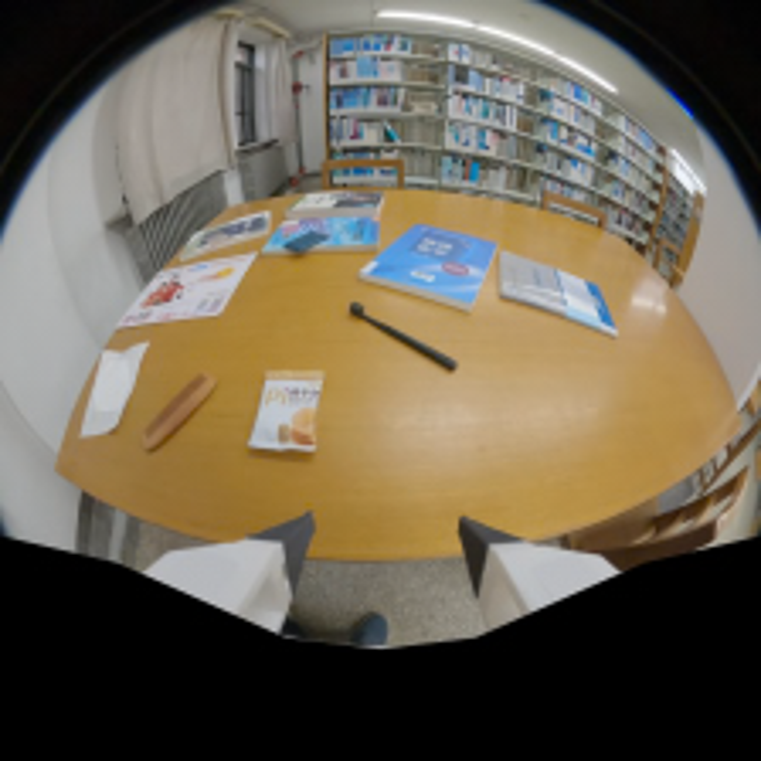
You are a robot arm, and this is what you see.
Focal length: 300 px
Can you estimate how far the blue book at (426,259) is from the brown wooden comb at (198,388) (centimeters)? 43.4cm
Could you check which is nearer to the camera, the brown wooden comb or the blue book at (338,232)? the brown wooden comb
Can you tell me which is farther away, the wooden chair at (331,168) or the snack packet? the wooden chair
